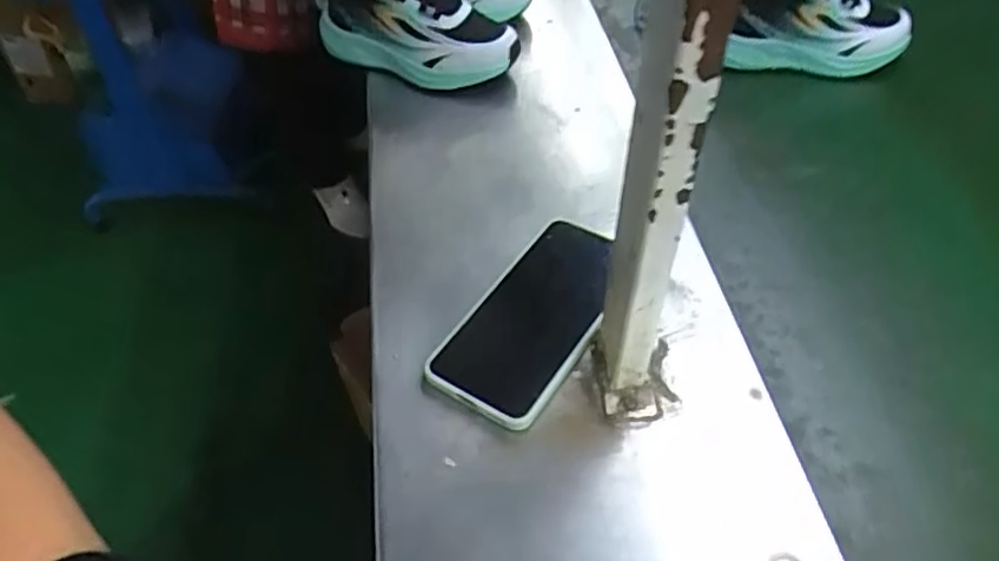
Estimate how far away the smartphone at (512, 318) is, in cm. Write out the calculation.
Edge pixels: (599, 234), (469, 406)
Actual span across the view ≈ 14.3 cm
Span in pixels = √((599 − 469)² + (406 − 234)²) = 216 px
Focal length ≈ 720 px
Depth = focal length × actual span ÷ span in pixels = 720 × 14.3 ÷ 216 = 47.7 cm
